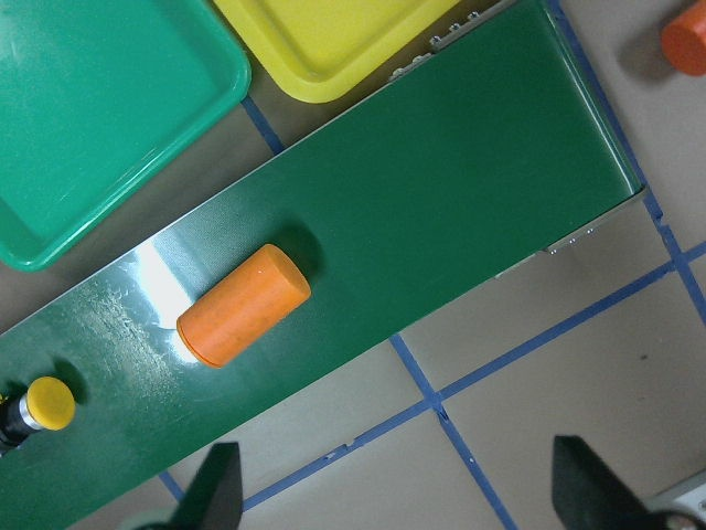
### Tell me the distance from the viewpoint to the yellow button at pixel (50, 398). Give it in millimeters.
364

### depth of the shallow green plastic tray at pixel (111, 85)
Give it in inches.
15.7

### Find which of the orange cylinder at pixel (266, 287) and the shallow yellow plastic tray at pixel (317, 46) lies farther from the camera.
shallow yellow plastic tray

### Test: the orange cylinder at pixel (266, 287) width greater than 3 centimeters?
Yes.

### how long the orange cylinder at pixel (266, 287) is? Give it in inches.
3.6

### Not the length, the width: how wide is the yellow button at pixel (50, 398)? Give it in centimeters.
3.8

